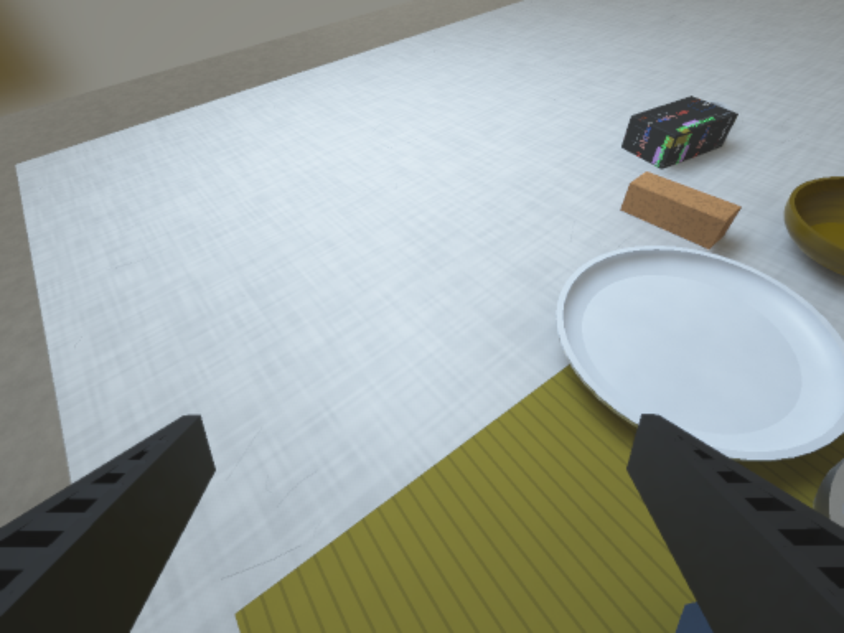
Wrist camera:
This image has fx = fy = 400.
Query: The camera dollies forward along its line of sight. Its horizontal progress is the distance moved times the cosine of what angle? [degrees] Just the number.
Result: 49
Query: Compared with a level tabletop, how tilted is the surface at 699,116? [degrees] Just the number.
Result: 1
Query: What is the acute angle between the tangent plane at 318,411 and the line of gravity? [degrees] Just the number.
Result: 90
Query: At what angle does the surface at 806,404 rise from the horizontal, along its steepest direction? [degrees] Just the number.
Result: 21
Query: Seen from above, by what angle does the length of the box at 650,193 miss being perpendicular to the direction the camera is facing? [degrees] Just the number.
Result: 50
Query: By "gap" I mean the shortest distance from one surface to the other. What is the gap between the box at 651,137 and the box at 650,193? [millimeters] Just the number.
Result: 60
